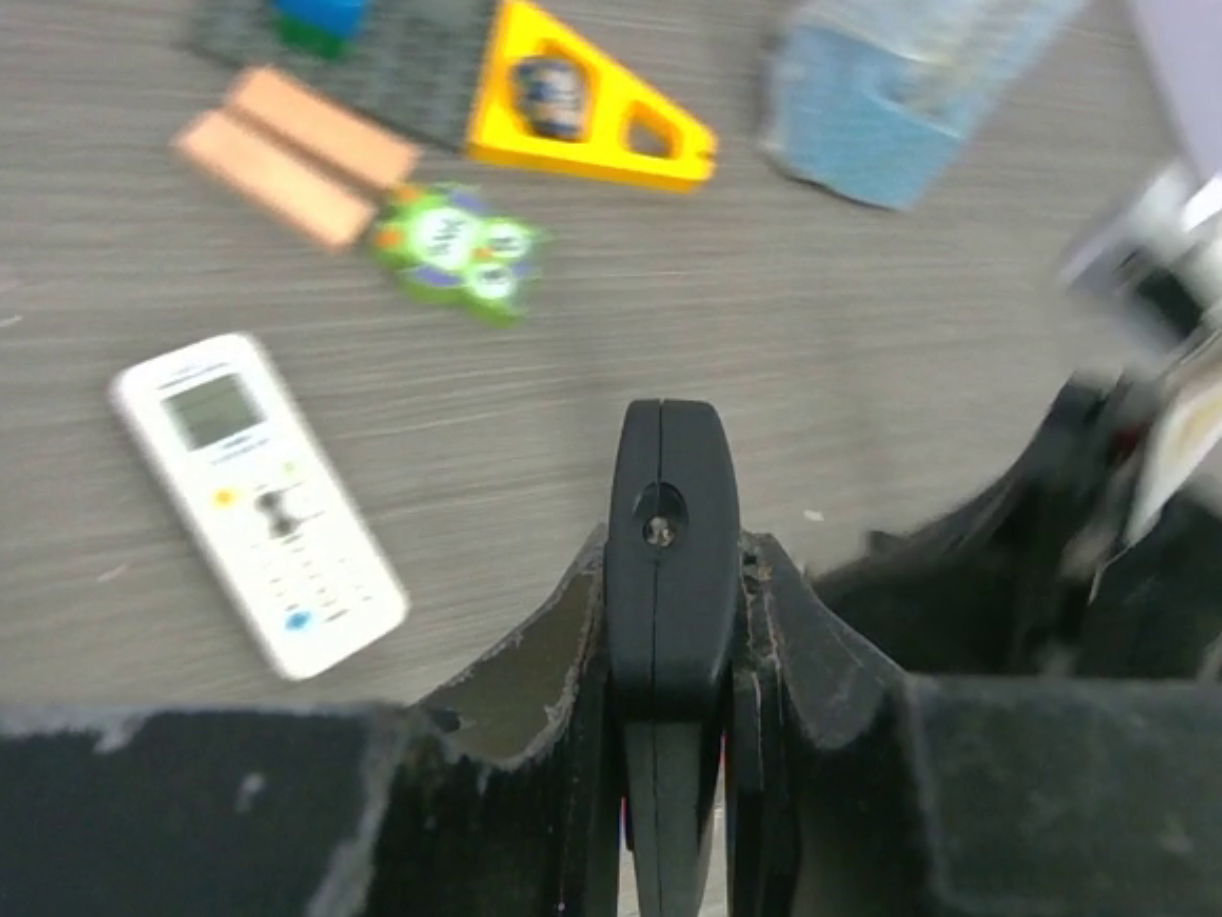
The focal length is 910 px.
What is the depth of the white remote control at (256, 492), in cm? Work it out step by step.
True size: about 13.2 cm
Opposite edges: (171, 350), (353, 654)
Apparent size = sqrt((353 - 171)^2 + (654 - 350)^2) = 354 px
Depth = focal length * true size / apparent size = 910 * 13.2 / 354 = 33.9 cm
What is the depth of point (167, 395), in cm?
33.1
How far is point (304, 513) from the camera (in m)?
0.342
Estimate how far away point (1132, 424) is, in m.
0.221
